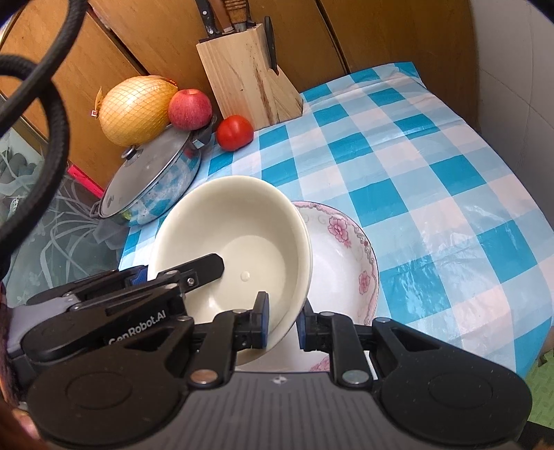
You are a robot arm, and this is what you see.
Pixel x=477, y=113 appears at a camera distance of 0.53 m.
The flowered plate at pixel x=346, y=256 sits 0.23 m from the camera.
Looking through the camera, pixel x=436, y=131 is about 0.30 m away.
A string stretched from the flowered plate at pixel x=346, y=256 to pixel x=200, y=168 would measure 0.39 m.
In this image, the depth of pixel x=311, y=123 is roughly 0.43 m.
Pixel x=430, y=185 appears at a camera distance of 0.26 m.
Of pixel x=330, y=243 and pixel x=243, y=60, the lower depth value goes to pixel x=330, y=243.
